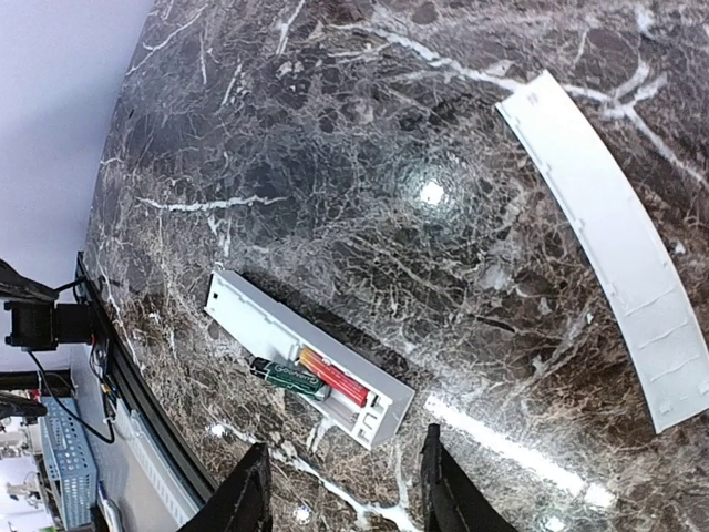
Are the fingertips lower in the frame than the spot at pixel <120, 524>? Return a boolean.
false
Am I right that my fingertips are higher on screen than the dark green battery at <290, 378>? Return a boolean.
false
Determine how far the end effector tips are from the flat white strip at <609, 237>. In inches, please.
5 in
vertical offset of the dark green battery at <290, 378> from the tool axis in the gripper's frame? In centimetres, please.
down by 4 cm
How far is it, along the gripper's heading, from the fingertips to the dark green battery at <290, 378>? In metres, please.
0.08 m
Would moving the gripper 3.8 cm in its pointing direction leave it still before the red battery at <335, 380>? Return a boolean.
true
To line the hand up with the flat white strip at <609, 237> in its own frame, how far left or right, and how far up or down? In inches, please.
right by 4 in, up by 2 in
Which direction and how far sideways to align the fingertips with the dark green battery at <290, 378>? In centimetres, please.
left by 3 cm
